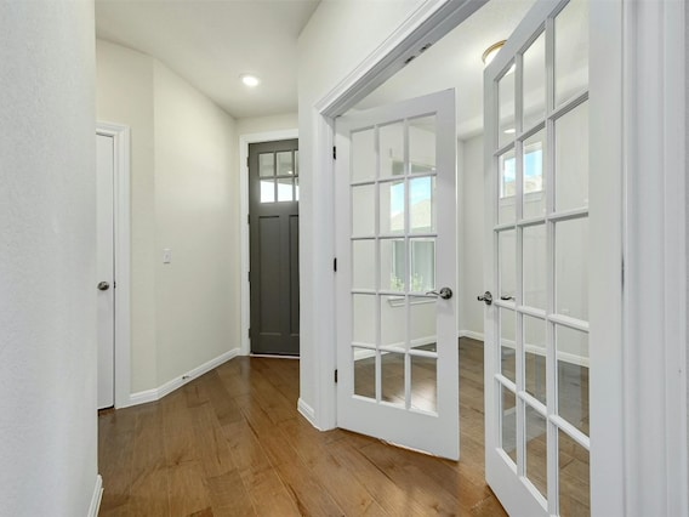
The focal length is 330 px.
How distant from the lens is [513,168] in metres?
1.33

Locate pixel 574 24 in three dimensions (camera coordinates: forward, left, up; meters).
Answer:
(0.97, -0.69, 0.70)

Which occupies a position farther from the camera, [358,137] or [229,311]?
[229,311]

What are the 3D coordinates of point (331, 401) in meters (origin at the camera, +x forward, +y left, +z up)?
(2.06, 0.08, -0.89)

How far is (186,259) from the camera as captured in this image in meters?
2.96

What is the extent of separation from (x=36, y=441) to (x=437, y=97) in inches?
79.2

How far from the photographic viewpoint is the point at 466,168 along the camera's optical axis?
4.40 metres

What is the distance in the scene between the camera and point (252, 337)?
146 inches

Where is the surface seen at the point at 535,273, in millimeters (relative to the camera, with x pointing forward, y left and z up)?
(1192, -698, -55)

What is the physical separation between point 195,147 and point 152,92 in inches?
22.5

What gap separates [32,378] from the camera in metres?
0.76

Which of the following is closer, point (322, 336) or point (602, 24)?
point (602, 24)

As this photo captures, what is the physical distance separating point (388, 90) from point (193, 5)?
64.3 inches

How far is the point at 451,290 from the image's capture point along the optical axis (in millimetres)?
1681

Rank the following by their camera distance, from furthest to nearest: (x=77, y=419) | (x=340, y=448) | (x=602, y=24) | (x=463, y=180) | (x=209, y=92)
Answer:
(x=463, y=180) → (x=209, y=92) → (x=340, y=448) → (x=77, y=419) → (x=602, y=24)

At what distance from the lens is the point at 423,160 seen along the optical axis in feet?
5.97

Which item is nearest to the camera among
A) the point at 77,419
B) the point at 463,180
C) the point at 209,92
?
the point at 77,419

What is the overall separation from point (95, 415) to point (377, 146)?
1.92 metres

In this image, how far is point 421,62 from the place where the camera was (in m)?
2.62

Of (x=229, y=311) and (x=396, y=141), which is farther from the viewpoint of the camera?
(x=229, y=311)

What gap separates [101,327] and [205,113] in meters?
2.12

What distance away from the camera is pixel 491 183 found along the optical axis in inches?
58.3

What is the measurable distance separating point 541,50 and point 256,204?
3.04m
